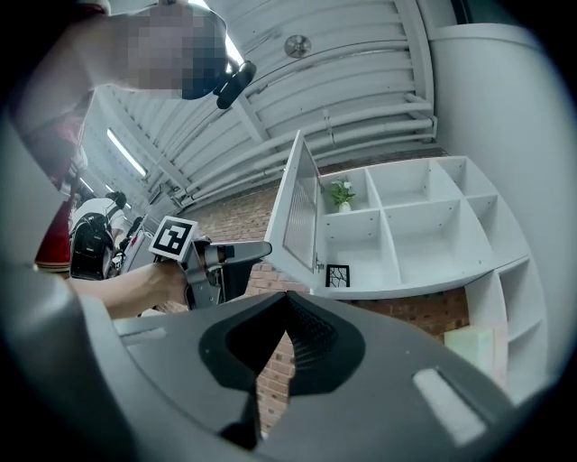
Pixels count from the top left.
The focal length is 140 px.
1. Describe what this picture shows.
A wide-angle view past a dark gripper shows a white shelving unit with an open door, a person's arm with another gripper, and someone with a backpack in the background.
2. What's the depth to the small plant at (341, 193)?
approximately 0.76 m
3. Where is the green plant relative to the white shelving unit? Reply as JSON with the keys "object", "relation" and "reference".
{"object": "green plant", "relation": "in", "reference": "white shelving unit"}
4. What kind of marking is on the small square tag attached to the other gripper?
It has a black and white blocky pattern, like a printed square code marker.
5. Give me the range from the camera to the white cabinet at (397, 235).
approximately 0.62 m
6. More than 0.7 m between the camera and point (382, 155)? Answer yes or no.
yes
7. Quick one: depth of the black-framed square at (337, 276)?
approximately 0.63 m
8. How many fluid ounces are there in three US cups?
Three US cups hold 24 US fluid ounces.
